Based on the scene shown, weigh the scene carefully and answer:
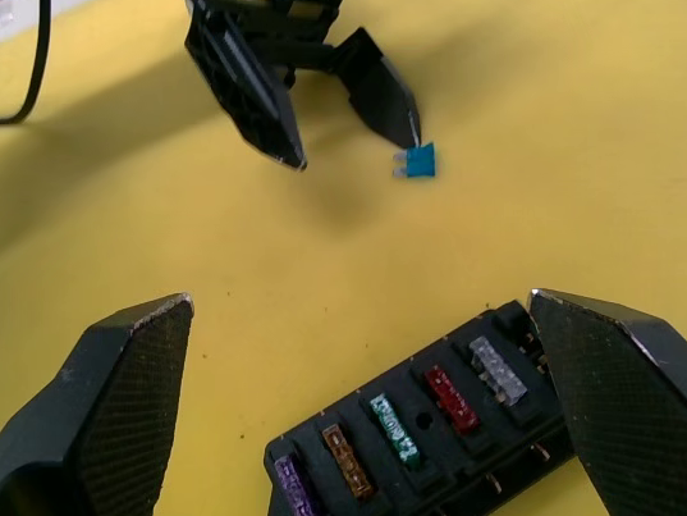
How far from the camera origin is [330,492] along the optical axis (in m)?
0.141

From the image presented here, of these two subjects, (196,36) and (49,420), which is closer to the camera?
(49,420)

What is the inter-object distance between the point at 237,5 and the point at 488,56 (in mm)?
131

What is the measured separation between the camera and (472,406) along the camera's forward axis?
14.9 cm

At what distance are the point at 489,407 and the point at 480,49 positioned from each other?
0.644ft

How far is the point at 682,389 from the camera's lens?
0.214 feet

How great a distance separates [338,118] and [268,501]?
0.178m

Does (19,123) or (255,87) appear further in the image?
(19,123)

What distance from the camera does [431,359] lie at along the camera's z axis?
0.527 feet

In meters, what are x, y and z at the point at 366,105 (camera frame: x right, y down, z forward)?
(0.011, -0.075, 0.251)

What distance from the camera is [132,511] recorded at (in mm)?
69

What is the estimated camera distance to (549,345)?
0.327 feet

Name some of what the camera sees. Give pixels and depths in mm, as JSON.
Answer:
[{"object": "fuse box", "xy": [420, 466], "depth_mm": 141}]

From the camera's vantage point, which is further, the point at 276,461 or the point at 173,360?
the point at 276,461

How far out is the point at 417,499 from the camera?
136mm

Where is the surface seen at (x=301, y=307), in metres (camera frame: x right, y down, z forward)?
(-0.017, 0.020, 0.202)

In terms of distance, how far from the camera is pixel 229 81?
203mm
